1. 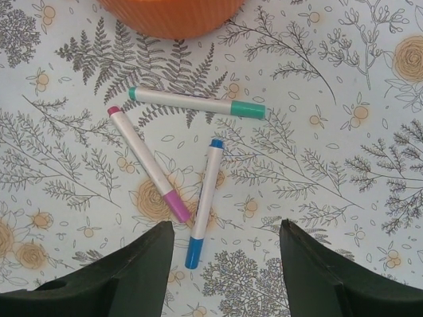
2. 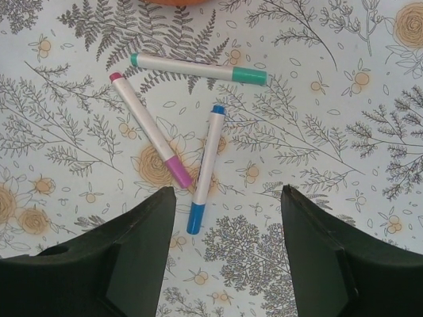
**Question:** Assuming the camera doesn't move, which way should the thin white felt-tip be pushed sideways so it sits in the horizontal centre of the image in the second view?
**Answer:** right

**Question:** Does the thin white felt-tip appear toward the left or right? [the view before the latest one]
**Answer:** left

